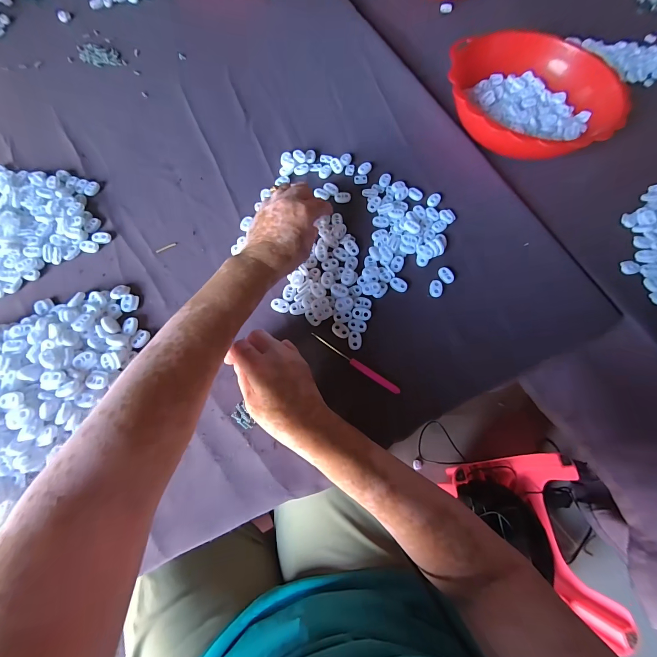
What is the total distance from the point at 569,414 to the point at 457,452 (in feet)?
0.919

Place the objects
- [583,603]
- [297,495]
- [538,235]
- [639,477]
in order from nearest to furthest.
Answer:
[297,495], [538,235], [639,477], [583,603]

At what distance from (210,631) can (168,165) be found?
594mm

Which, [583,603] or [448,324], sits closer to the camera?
[448,324]

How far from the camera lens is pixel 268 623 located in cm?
32.0

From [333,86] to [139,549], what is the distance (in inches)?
25.15

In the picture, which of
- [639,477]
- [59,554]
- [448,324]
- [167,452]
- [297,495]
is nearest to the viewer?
[59,554]

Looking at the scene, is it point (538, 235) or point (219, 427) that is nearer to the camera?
point (219, 427)

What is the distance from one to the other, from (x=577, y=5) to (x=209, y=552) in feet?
3.922

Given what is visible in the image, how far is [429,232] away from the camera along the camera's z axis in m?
0.412

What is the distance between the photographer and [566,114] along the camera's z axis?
47.6cm

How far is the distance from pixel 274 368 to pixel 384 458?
13.4 cm

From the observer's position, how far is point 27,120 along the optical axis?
0.469 m

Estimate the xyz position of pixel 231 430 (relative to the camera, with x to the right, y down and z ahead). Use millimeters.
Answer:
(-102, 107, 324)

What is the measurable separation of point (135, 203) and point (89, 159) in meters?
0.117

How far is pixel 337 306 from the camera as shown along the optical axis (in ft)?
1.202

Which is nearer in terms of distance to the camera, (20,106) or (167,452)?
(167,452)

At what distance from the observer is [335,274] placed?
0.385m

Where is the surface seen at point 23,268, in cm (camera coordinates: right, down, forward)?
(-36.9, -7.3, 37.4)

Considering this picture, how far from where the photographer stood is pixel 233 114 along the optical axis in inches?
19.19

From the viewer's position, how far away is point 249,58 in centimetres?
53.4

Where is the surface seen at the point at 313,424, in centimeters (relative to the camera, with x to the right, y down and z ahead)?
(-1.4, 8.6, 27.7)

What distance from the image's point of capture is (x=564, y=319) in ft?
1.279
